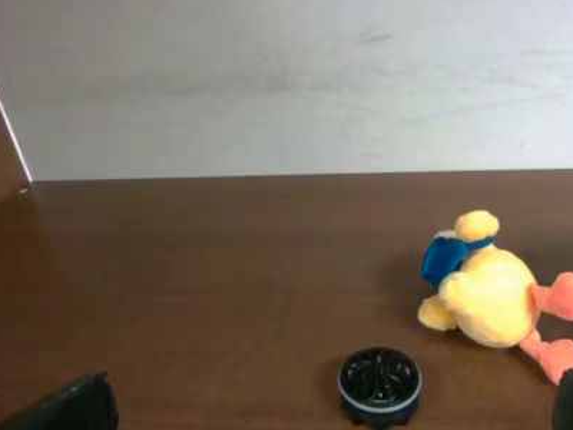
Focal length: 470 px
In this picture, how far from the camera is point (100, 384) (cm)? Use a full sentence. Relative to the camera, point (100, 384) sits at a depth of 9.5 centimeters.
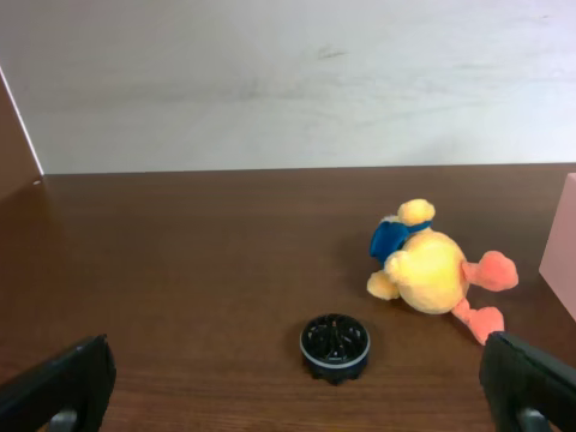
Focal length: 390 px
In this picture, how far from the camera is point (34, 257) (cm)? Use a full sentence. Relative to the camera, point (34, 257) sits at a depth of 46.7 centimeters.
